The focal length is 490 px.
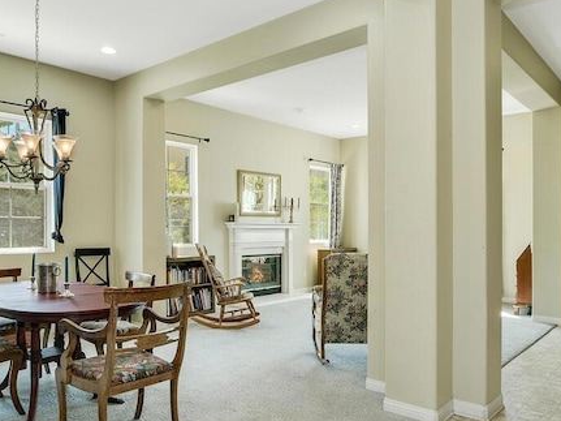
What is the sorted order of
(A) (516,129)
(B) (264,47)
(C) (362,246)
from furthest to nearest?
(C) (362,246) → (A) (516,129) → (B) (264,47)

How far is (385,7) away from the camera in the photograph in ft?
10.6

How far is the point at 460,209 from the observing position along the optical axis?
3.13 meters

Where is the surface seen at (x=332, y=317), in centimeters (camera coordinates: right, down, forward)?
(44, 91, 411)

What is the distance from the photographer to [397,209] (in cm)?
312

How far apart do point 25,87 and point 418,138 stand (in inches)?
167

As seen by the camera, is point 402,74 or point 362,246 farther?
point 362,246

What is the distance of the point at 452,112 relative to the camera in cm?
316

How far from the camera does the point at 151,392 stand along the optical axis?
344cm

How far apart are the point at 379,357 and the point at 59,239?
3.68 m

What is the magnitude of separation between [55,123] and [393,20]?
12.6 feet

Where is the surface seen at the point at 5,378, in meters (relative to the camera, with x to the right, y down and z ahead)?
(-2.02, 1.23, 3.45)

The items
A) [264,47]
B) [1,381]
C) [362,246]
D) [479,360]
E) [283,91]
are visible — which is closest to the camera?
[479,360]

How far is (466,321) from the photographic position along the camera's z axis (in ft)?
10.2

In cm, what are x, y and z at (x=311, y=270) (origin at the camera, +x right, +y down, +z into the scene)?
(57, 110, 889)

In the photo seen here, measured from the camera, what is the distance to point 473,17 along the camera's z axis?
314 cm

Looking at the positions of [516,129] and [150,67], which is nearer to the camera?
[150,67]

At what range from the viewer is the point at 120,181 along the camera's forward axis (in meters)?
5.80

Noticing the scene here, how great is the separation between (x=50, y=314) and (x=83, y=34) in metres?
2.95

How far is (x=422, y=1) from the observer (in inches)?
121

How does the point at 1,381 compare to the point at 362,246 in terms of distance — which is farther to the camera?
the point at 362,246

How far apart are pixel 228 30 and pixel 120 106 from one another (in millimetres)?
2051

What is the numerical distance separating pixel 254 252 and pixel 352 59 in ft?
11.8
